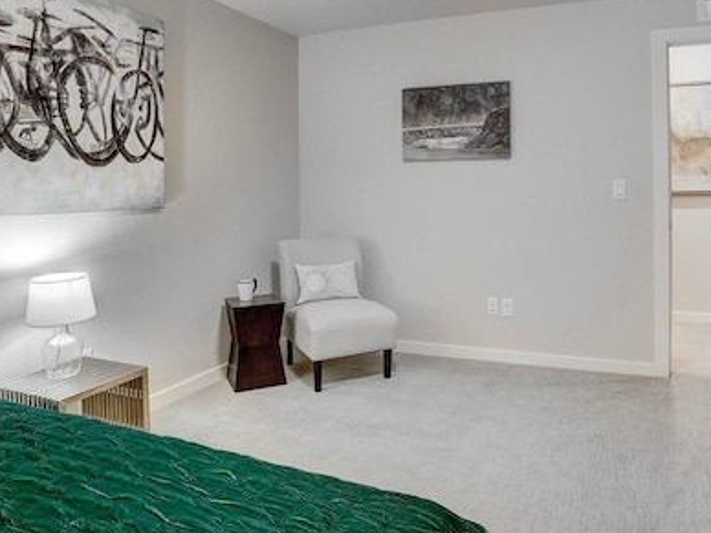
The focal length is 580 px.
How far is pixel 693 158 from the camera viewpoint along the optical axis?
15.7 feet

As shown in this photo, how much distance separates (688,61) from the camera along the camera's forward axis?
4.72 metres

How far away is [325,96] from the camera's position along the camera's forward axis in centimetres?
444

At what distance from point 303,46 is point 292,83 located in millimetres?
315

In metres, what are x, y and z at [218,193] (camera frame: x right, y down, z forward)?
(-0.86, -0.48, 3.77)

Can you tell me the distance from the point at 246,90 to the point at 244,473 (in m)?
3.02

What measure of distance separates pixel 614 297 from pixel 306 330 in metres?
1.97

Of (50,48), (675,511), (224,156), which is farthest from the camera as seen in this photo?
(224,156)

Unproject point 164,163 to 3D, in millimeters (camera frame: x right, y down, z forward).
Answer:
(-1055, -581, 3319)

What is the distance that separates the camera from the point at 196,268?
3.64 metres

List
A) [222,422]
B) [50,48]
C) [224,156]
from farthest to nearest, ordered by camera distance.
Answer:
[224,156]
[222,422]
[50,48]

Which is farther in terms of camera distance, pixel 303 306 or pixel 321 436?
pixel 303 306

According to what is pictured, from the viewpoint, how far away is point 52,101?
8.85ft

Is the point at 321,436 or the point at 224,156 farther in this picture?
the point at 224,156

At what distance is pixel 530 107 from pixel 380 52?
1214mm

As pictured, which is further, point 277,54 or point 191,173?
point 277,54

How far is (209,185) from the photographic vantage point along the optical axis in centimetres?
369

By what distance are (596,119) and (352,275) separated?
1.94 m

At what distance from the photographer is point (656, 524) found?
6.49ft

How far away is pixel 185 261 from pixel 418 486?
194 cm

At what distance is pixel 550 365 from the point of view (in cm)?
384

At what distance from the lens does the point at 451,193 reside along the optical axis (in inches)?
161

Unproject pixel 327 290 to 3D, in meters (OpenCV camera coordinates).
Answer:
(-0.18, 0.15, 3.96)
